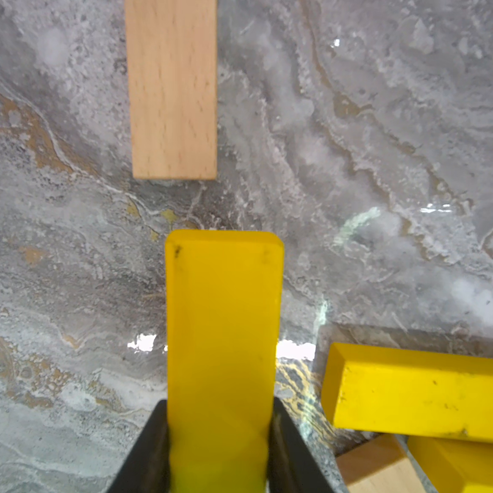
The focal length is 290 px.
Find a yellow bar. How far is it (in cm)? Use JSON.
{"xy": [222, 317], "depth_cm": 7.3}
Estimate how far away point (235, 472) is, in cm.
8.2
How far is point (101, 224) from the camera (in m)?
0.117
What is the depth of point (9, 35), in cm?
10.4
